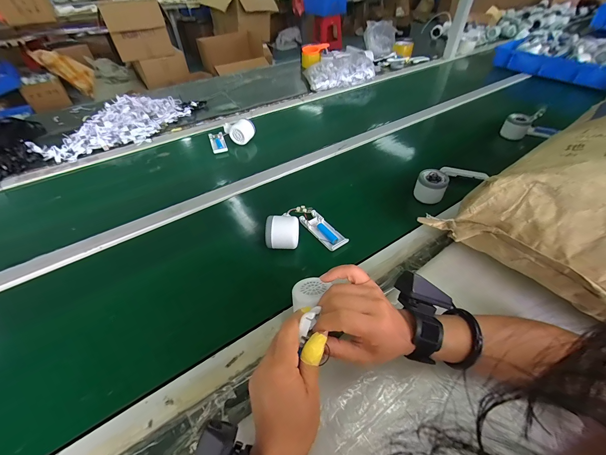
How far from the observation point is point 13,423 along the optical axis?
49.1 cm

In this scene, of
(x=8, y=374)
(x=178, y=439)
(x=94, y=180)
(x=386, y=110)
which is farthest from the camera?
(x=386, y=110)

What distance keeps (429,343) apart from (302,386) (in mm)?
153

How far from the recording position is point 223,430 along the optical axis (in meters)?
0.232

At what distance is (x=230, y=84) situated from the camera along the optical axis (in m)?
1.092

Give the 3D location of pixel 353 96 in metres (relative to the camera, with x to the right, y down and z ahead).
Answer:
(0.204, -0.525, 1.083)

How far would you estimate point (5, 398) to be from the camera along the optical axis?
49.6 centimetres

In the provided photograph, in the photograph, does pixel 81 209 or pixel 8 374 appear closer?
pixel 8 374

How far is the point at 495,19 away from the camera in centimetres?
160.7

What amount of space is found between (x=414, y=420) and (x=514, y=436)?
0.107 meters

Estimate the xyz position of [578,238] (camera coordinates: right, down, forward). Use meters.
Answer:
(0.312, 0.012, 0.305)

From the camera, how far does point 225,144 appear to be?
76.4 centimetres

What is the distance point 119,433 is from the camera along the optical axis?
307mm

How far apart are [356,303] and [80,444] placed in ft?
1.138

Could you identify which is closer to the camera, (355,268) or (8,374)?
(355,268)

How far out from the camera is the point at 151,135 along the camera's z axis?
79.6 cm

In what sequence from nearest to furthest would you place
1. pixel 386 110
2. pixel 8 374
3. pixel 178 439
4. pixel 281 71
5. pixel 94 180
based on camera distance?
1. pixel 178 439
2. pixel 8 374
3. pixel 94 180
4. pixel 281 71
5. pixel 386 110

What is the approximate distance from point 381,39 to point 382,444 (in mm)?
1519

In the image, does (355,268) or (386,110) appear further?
(386,110)

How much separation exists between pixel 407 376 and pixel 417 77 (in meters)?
1.321

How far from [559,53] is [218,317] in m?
1.510

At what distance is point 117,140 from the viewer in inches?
29.71

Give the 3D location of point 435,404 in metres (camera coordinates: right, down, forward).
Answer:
(0.158, 0.210, 0.321)
